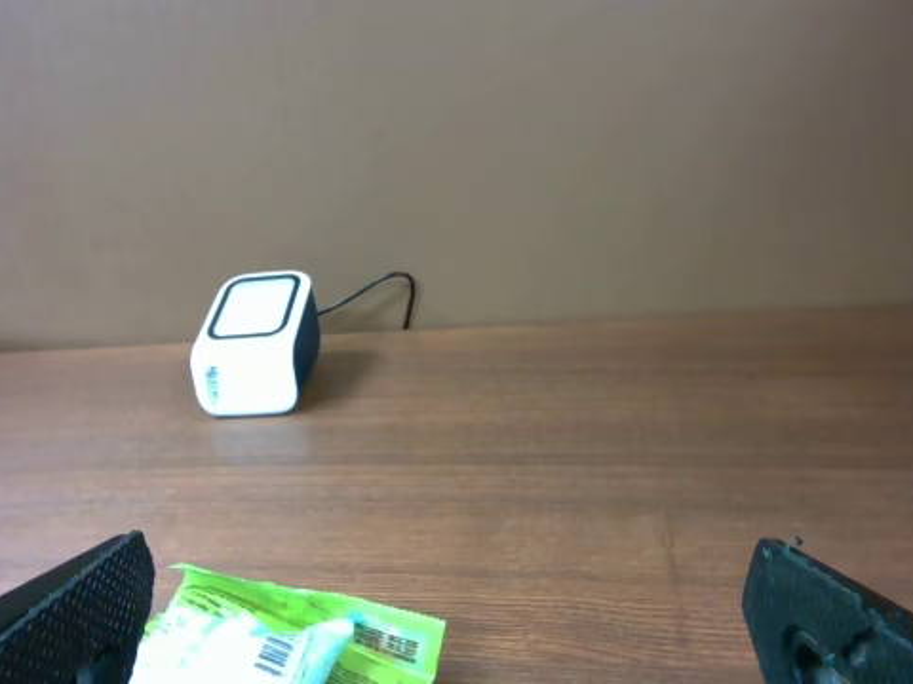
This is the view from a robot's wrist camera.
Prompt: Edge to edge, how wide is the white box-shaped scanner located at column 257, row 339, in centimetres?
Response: 10.4 cm

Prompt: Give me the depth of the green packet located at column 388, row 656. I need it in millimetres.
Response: 265 mm, roughly.

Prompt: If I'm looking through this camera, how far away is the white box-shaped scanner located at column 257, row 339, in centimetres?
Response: Roughly 50.4 cm.

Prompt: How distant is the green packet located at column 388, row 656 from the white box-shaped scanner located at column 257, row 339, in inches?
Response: Around 12.0 in.

